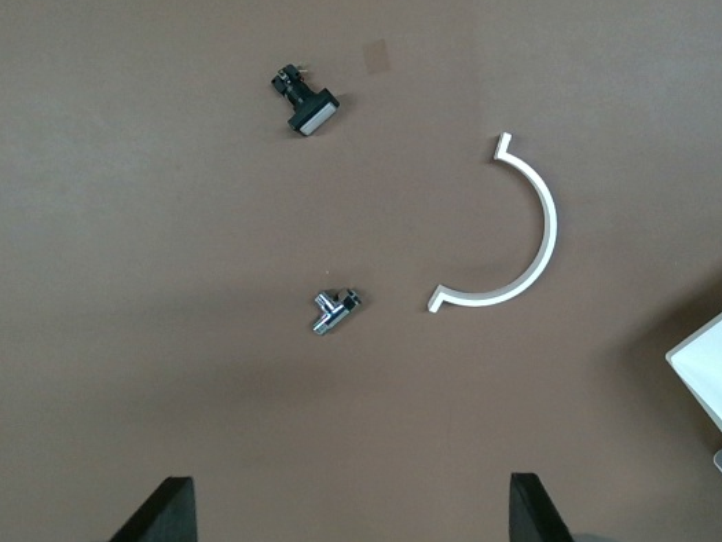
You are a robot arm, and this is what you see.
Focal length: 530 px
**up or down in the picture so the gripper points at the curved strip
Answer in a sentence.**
Per the wrist feed, pointing the jaws at the curved strip needs a move up.

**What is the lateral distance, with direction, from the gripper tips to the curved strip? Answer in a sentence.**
The arm's lateral step to align the jaws with the curved strip is 6.7cm to the right.

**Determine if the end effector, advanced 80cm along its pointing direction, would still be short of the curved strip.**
nope

